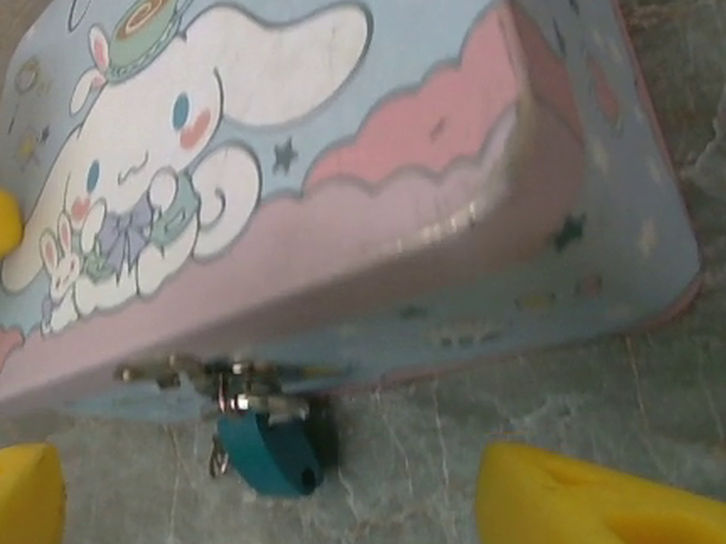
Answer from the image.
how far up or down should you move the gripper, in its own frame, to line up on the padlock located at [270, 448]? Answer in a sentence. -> Move the gripper 0.042m down.
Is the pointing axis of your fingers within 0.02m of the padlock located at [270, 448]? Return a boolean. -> false
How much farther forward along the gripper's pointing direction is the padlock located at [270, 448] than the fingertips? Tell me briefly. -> 0.048m along the approach axis.
